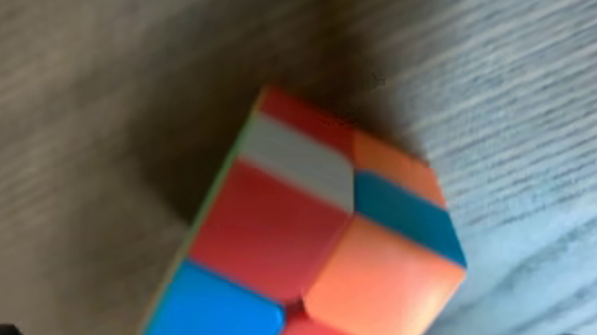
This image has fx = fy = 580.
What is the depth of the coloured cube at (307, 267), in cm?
11.2
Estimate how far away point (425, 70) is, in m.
0.146
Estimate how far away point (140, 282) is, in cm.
17.6
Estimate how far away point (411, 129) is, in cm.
15.1
